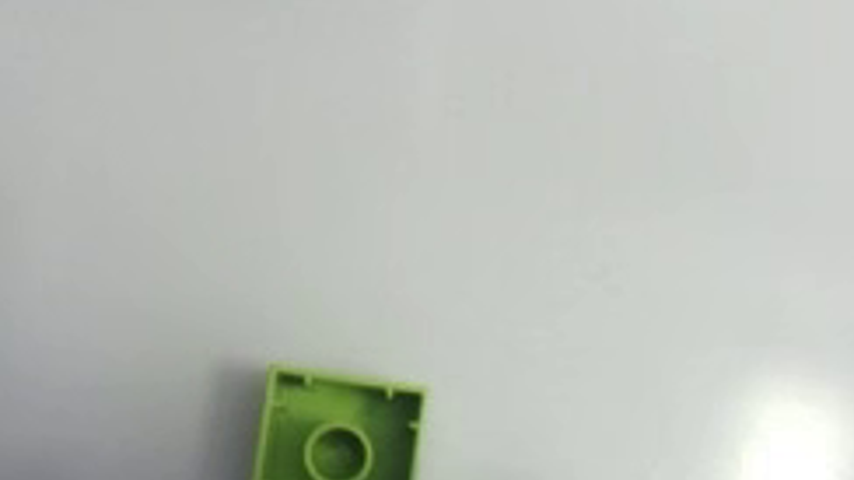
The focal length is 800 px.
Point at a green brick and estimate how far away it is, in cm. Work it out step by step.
Position in the image: (337, 446)
Edge pixels: (261, 442), (413, 466)
Size in the image = sqrt((413 - 261)^2 + (466 - 442)^2) = 154 px
Real size ≈ 3.1 cm
Distance from the camera = focal length * real size / size in the image = 800 * 3.1 / 154 = 16.1 cm
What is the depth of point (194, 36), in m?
0.186
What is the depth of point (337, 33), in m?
0.187
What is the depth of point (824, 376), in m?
0.178
